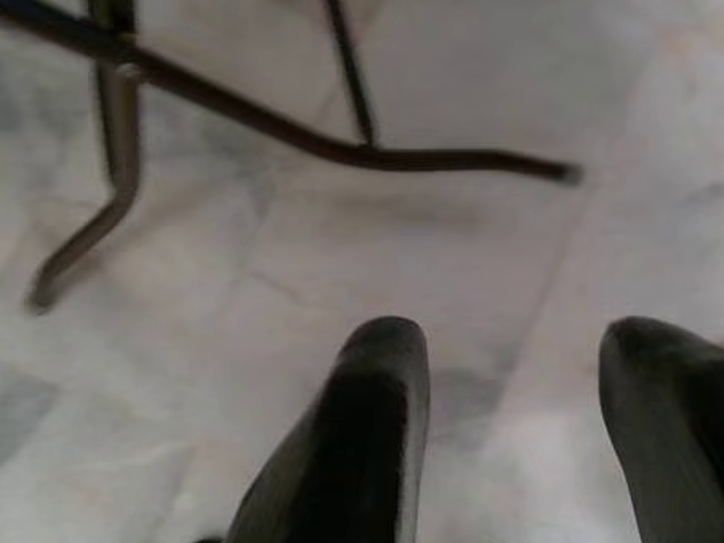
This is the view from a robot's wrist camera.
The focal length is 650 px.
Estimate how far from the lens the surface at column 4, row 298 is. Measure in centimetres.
83.2
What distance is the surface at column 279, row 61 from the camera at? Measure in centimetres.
85.6
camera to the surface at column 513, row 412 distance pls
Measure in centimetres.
64.4
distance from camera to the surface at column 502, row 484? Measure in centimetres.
62.6
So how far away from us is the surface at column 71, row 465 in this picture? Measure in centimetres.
72.4
